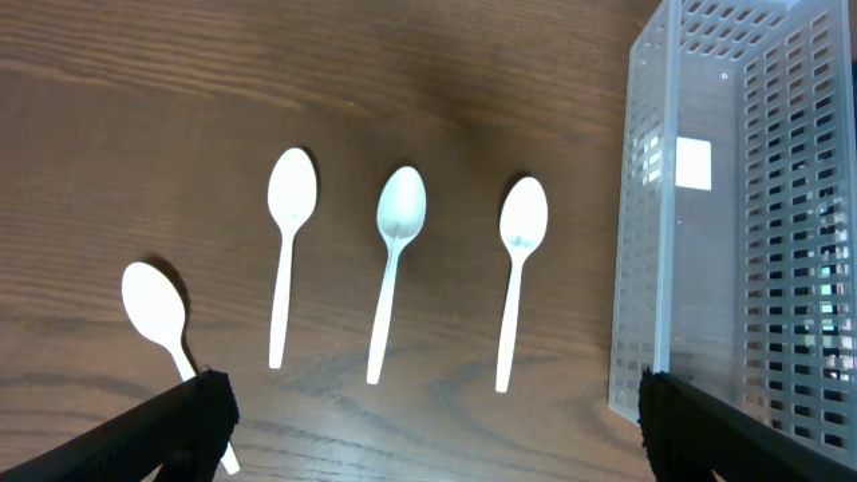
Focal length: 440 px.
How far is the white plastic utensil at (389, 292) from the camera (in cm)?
33.7
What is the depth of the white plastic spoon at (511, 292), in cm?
34.4
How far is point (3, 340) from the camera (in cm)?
31.7
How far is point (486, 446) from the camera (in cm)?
32.5
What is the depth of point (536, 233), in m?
0.346
